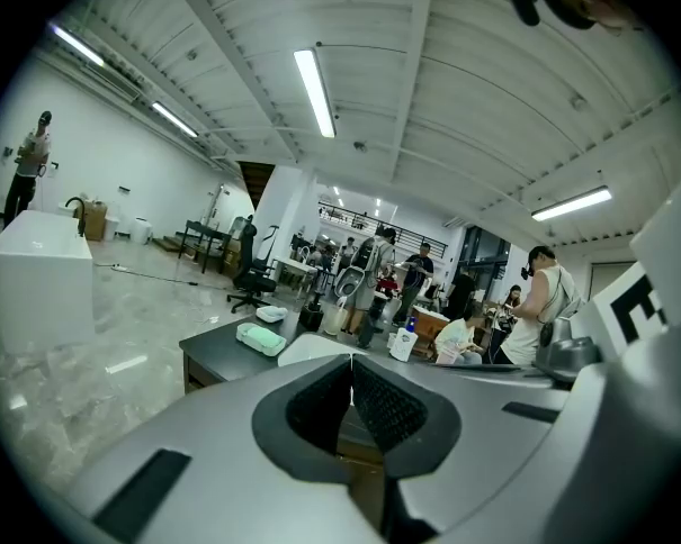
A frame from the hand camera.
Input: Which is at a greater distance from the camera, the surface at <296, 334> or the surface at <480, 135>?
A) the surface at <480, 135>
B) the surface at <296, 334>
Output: A) the surface at <480, 135>
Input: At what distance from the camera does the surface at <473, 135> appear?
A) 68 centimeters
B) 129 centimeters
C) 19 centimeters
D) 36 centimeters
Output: B) 129 centimeters
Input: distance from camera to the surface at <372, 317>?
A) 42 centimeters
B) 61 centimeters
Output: B) 61 centimeters
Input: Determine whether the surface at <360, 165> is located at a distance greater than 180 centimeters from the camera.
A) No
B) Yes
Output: B) Yes
